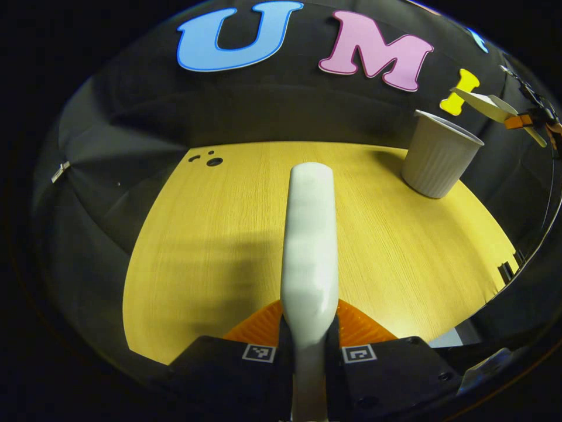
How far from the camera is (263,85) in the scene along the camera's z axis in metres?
0.429

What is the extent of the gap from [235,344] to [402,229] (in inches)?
15.81

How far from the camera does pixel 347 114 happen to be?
527 millimetres

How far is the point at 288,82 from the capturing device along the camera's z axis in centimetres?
42.4

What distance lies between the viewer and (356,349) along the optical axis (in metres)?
0.060

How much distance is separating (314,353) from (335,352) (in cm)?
2.5

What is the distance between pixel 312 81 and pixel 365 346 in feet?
2.032

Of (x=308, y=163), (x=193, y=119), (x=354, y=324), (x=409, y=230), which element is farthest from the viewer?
(x=193, y=119)

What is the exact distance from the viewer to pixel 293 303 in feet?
0.318

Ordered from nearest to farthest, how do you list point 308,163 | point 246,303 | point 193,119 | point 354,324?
point 354,324 → point 308,163 → point 246,303 → point 193,119

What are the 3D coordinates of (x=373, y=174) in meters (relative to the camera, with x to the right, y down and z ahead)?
(0.274, -0.125, 0.501)

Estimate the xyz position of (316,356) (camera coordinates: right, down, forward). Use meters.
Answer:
(0.017, 0.098, 0.078)

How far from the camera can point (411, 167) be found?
16.82 inches

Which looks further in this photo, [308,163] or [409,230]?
[409,230]

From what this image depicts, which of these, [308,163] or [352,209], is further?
[352,209]

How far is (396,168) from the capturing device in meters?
0.532

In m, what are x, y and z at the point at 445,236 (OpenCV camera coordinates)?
(0.388, 0.069, 0.316)

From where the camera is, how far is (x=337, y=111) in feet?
1.696

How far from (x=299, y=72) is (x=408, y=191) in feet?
1.646

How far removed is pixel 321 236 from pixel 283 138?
60.0 centimetres

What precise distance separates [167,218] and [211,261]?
183 mm

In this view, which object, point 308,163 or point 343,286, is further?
point 343,286

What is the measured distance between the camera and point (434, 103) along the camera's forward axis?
1.300ft
